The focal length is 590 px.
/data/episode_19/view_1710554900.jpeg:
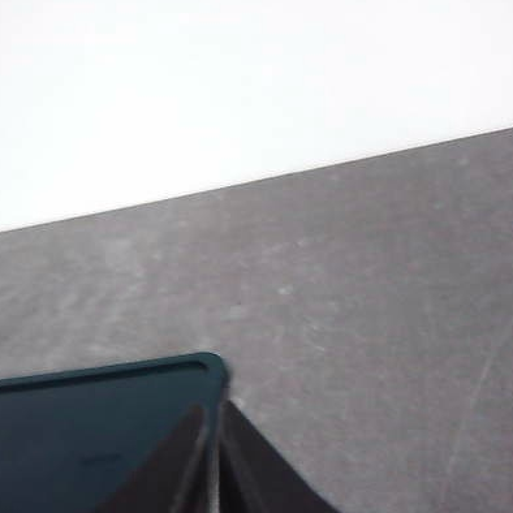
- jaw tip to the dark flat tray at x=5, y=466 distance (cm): 31.0
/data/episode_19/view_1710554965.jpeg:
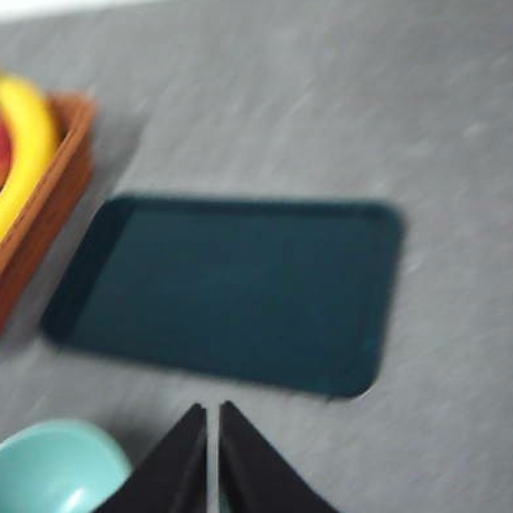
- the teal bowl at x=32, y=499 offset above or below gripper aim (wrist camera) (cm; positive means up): -19.6
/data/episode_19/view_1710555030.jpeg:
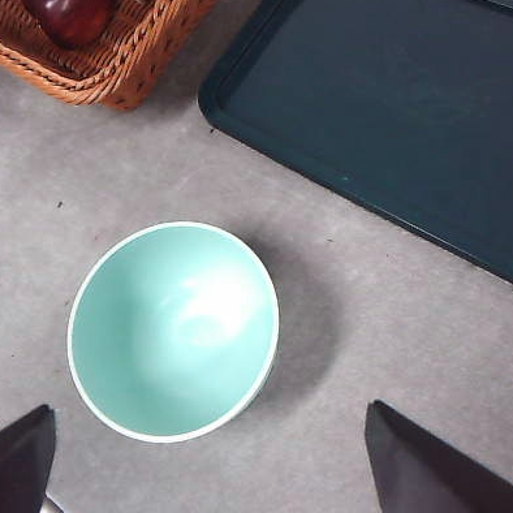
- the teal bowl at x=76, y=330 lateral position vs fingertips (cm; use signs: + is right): -7.8
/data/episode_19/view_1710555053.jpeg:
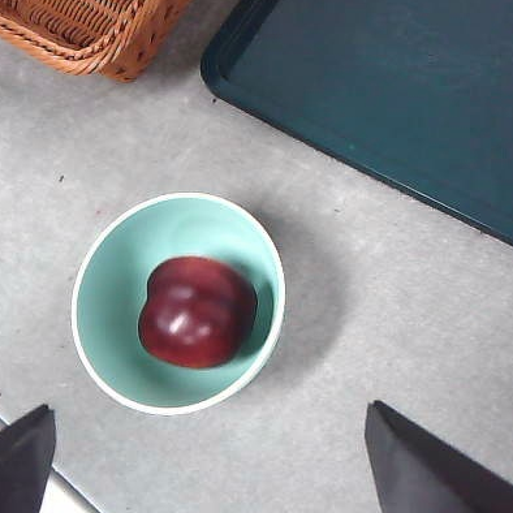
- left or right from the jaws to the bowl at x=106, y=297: left
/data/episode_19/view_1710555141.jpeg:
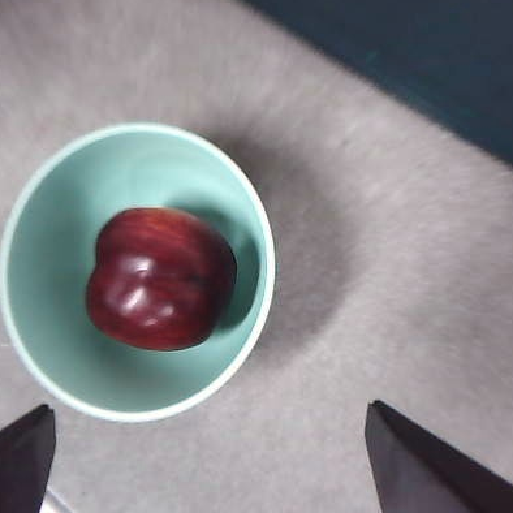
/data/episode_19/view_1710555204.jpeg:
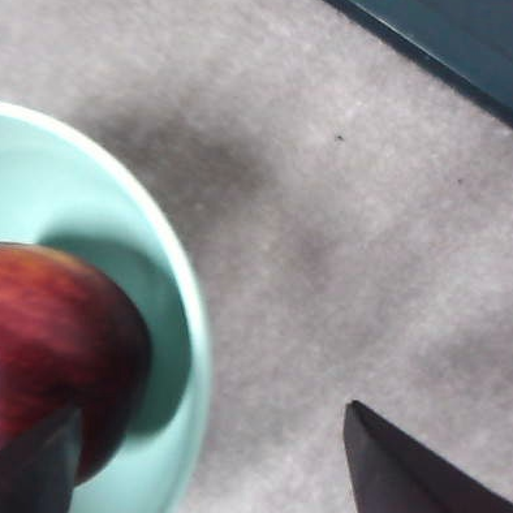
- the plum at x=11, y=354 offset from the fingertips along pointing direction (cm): 0.9
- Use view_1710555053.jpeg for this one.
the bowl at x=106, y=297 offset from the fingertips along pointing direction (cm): 21.9
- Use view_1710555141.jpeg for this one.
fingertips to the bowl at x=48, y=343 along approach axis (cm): 13.4
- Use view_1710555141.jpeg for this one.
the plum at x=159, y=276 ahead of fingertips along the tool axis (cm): 11.4
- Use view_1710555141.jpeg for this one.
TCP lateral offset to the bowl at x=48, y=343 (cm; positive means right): -7.4
